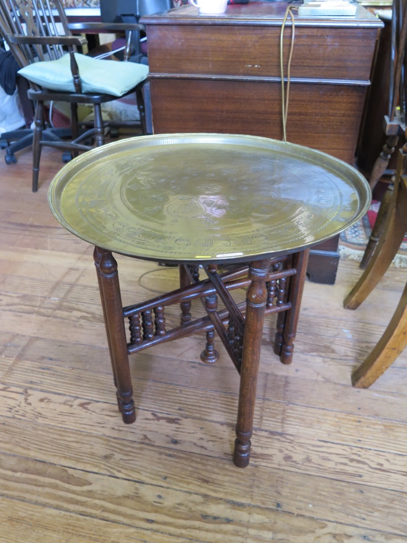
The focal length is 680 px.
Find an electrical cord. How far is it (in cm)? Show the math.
Pixel: (289, 66)
Opposite edges: (283, 140), (289, 5)
Size in the image = sqrt((289 - 283)^2 + (140 - 5)^2) = 135 px
Physical size: about 32.0 cm
Depth = focal length * physical size / size in the image = 680 * 32.0 / 135 = 161.2 cm
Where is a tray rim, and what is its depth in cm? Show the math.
Pixel: (204, 139)
Opposite edges: (52, 180), (369, 186)
Size in the image = sqrt((369 - 52)^2 + (186 - 180)^2) = 317 px
Physical size: about 63.9 cm
Depth = focal length * physical size / size in the image = 680 * 63.9 / 317 = 137.1 cm
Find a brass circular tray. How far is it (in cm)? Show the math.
Pixel: (207, 196)
Opposite edges: (49, 196), (370, 196)
Size in the image = 370 - 49 = 321 px
Physical size: about 58.3 cm
Depth = focal length * physical size / size in the image = 680 * 58.3 / 321 = 123.5 cm
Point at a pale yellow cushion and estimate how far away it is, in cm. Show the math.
Pixel: (88, 74)
Opposite edges: (18, 72), (145, 76)
Size in the image = sqrt((145 - 18)^2 + (76 - 72)^2) = 127 px
Physical size: about 39.1 cm
Depth = focal length * physical size / size in the image = 680 * 39.1 / 127 = 209.4 cm
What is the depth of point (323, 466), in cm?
134.9
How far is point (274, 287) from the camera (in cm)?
145.2
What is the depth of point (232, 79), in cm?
162.7
